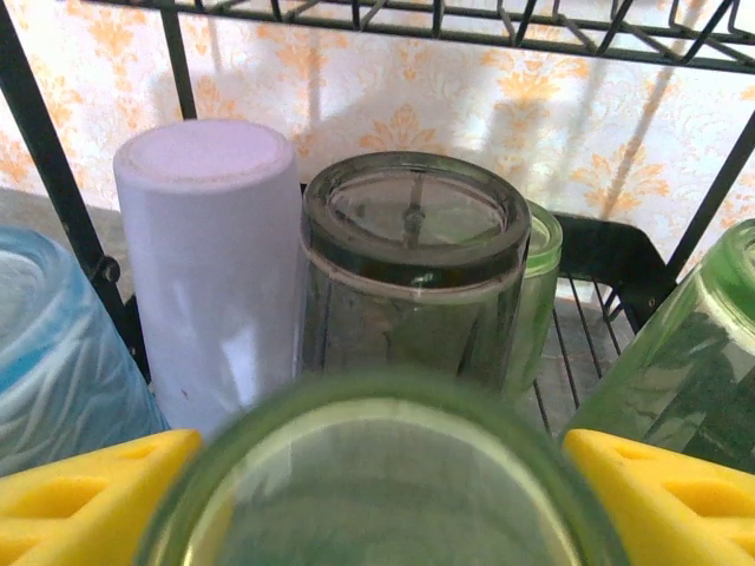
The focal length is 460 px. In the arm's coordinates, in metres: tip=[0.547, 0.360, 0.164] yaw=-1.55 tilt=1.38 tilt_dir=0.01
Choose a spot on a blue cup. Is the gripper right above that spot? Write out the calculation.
Blue cup: at (53, 354)
Spot straight below the gripper: (384, 452)
Offset right in the picture ≈ -0.056 m
Offset up in the picture ≈ 0.000 m
Picture right, in the arm's axes = (cos(yaw), sin(yaw)) = (cos(-1.55), sin(-1.55)) = (0.021, -1.000)
Picture up, in the arm's axes = (-sin(yaw), cos(yaw)) = (1.000, 0.021)
Move = offset right * picture right + offset up * picture up = -0.056 * (0.021, -1.000) + 0.000 * (1.000, 0.021) = (-0.001, 0.056) m
Target = tip + move = (0.547, 0.360) + (-0.001, 0.056) = (0.546, 0.416) m
Length of the move = sqrt((-0.001)^2 + 0.056^2) = 0.056 m
Lined up (within 0.02 m)? 0.056 >= 0.02, so no
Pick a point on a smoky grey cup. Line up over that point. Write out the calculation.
Smoky grey cup: at (413, 283)
Spot straight below the gripper: (384, 452)
Offset right in the picture ≈ 0.007 m
Offset up in the picture ≈ 0.028 m
Picture right, in the arm's axes = (cos(yaw), sin(yaw)) = (cos(-1.55), sin(-1.55)) = (0.021, -1.000)
Picture up, in the arm's axes = (-sin(yaw), cos(yaw)) = (1.000, 0.021)
Move = offset right * picture right + offset up * picture up = 0.007 * (0.021, -1.000) + 0.028 * (1.000, 0.021) = (0.028, -0.006) m
Target = tip + move = (0.547, 0.360) + (0.028, -0.006) = (0.575, 0.354) m
Length of the move = sqrt(0.028^2 + (-0.006)^2) = 0.029 m
Lined up to begin with (within 0.02 m)? 0.029 >= 0.02, so no
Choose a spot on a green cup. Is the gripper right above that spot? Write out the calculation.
Green cup: at (389, 537)
Spot straight below the gripper: (384, 452)
Offset right in the picture ≈ 0.001 m
Offset up in the picture ≈ -0.022 m
Picture right, in the arm's axes = (cos(yaw), sin(yaw)) = (cos(-1.55), sin(-1.55)) = (0.021, -1.000)
Picture up, in the arm's axes = (-sin(yaw), cos(yaw)) = (1.000, 0.021)
Move = offset right * picture right + offset up * picture up = 0.001 * (0.021, -1.000) + (-0.022) * (1.000, 0.021) = (-0.022, -0.001) m
Target = tip + move = (0.547, 0.360) + (-0.022, -0.001) = (0.525, 0.359) m
Length of the move = sqrt((-0.022)^2 + (-0.001)^2) = 0.022 m
Lined up (within 0.02 m)? 0.022 >= 0.02, so no
